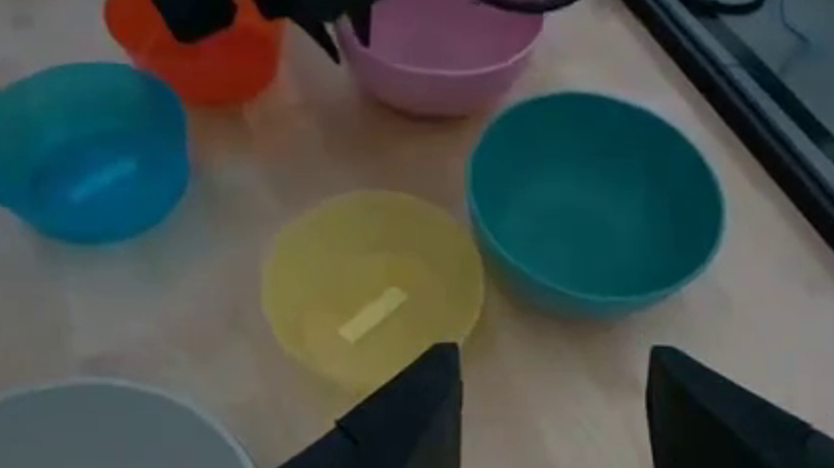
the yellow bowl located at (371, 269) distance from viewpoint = 398 mm
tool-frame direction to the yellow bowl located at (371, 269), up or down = down
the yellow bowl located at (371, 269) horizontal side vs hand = left
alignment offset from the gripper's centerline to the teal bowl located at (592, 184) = 60 mm right, then 45 mm down
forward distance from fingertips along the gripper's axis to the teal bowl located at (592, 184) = 325 mm
